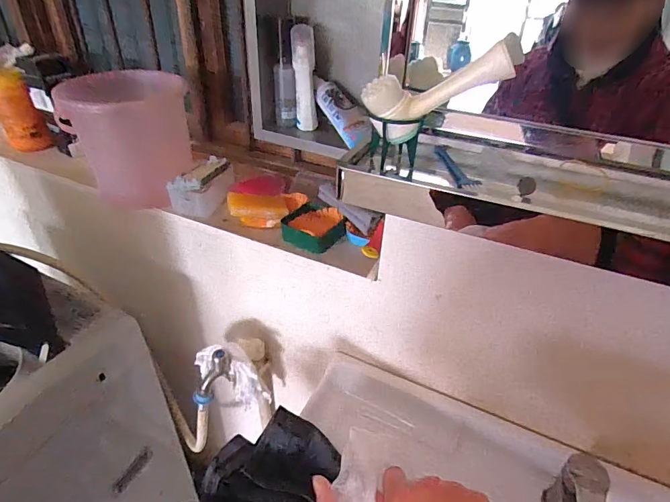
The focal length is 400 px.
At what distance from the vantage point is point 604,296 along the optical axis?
44.3 cm

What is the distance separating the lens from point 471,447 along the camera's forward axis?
0.609 metres

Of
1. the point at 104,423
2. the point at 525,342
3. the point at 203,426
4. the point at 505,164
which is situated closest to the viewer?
the point at 505,164

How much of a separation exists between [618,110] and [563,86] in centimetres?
10.2

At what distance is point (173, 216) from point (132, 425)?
0.394m

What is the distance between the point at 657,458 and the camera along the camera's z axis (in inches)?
21.52

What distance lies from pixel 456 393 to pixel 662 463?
273 mm

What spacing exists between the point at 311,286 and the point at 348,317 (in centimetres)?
7.8

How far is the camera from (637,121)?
70.2 cm

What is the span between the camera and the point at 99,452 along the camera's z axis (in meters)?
0.680

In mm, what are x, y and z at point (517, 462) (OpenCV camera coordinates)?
(264, 305, 586)

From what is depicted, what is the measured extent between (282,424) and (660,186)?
497 millimetres

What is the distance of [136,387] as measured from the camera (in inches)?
27.91

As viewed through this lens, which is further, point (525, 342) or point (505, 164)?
point (525, 342)

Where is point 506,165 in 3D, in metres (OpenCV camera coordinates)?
(0.173, -0.086, 0.408)

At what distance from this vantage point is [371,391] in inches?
25.97

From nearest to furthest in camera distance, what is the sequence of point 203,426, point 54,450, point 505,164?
point 505,164 → point 54,450 → point 203,426

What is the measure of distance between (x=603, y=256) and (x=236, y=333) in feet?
2.020

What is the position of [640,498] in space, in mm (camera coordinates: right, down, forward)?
(415, 336, 550)

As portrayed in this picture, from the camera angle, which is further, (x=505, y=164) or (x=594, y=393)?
(x=594, y=393)

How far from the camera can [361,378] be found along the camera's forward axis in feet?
2.187

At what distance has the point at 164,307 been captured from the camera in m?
0.822
